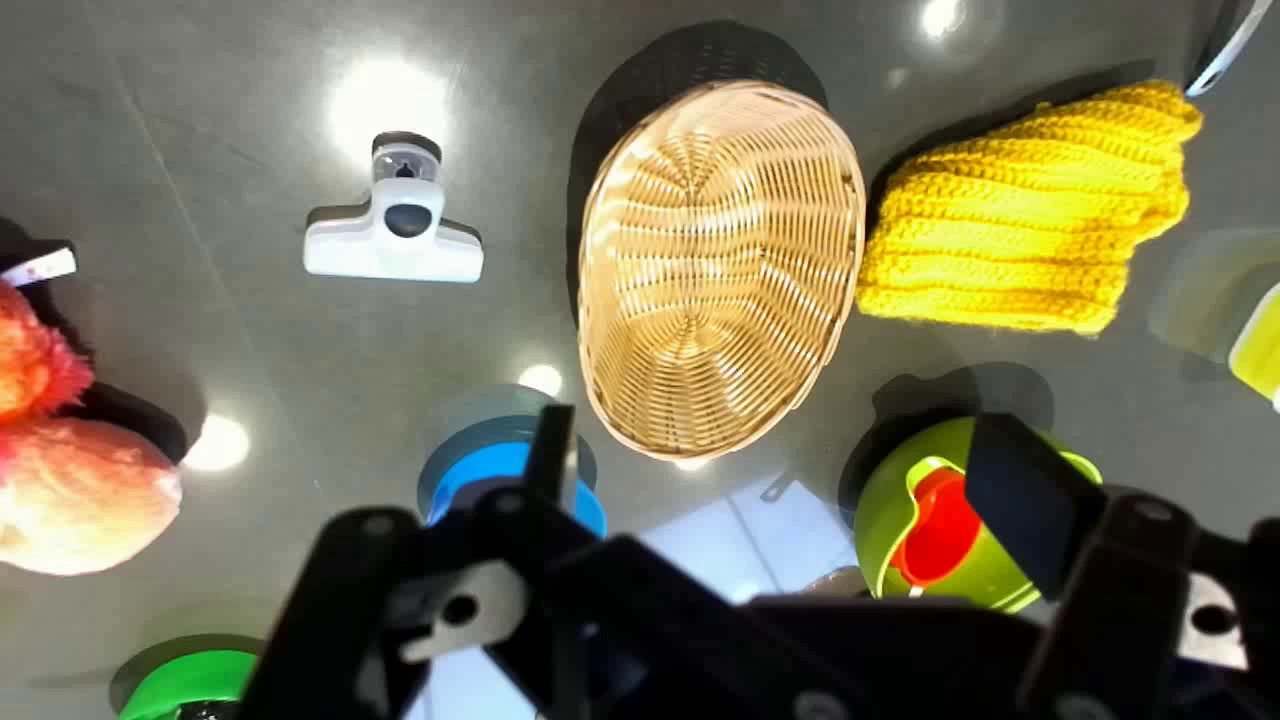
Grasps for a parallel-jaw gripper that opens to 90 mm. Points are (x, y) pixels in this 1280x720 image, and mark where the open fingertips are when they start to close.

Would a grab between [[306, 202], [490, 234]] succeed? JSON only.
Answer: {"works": true}

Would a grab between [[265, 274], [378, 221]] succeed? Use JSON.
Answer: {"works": false, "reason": "finger_hits_object"}

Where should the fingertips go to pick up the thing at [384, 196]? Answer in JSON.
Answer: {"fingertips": [[393, 293], [408, 141]]}

